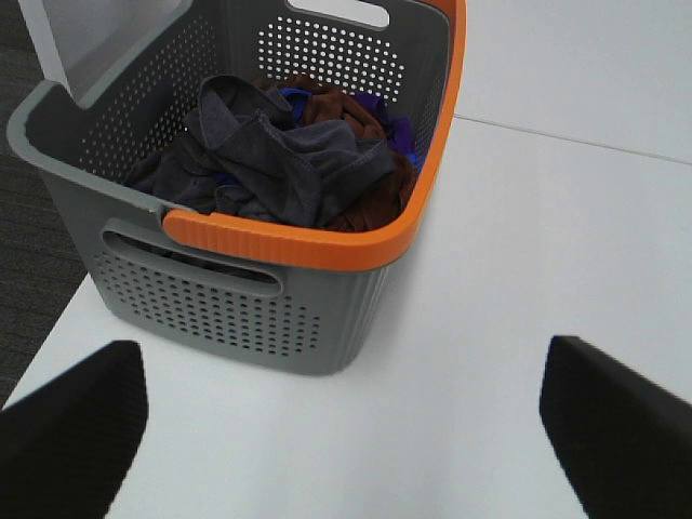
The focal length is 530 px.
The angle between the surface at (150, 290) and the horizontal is 88°.
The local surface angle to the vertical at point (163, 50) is 1°.
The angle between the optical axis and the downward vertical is 39°.
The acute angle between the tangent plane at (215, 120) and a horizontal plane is 17°.
